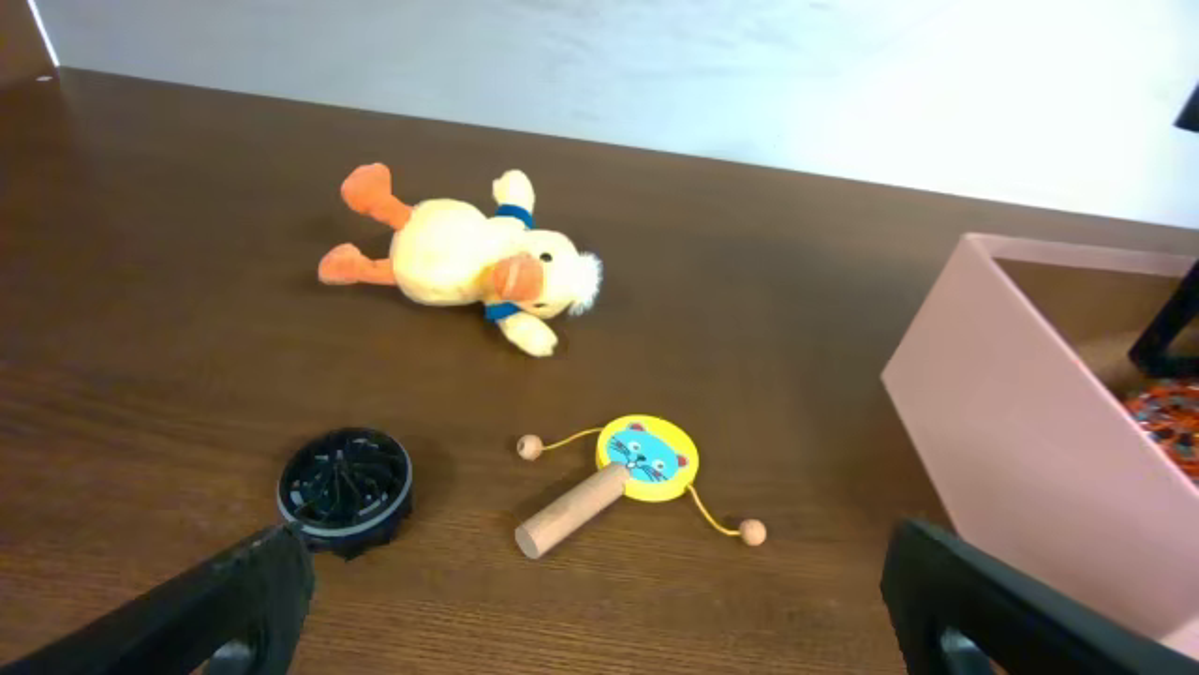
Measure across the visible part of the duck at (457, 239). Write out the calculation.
Actual span ~ 15.3 cm
Endpoints: (344, 200), (599, 288)
Span in the image = sqrt((599 - 344)**2 + (288 - 200)**2) = 270 px
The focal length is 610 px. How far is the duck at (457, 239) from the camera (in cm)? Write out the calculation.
Depth = focal length * actual span / span in the image = 610 * 15.3 / 270 = 34.6 cm
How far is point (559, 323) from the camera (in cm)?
37.4
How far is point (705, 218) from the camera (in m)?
0.50
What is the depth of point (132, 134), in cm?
49.5
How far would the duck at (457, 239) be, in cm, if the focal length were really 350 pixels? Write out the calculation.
Depth = focal length * actual span / span in the image = 350 * 15.3 / 270 = 19.8 cm
